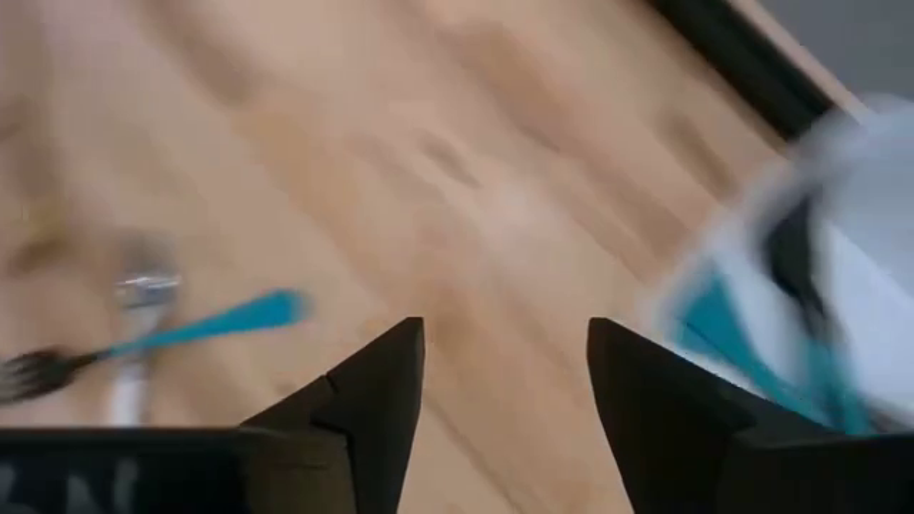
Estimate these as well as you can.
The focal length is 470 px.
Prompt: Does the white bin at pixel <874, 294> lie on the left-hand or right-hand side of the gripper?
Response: Right, I think.

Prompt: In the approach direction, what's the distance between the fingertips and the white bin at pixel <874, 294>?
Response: Roughly 12.4 cm ahead of the tips.

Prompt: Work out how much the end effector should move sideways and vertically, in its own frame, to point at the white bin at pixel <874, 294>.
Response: Shift 20.3 cm right and 4.6 cm down.

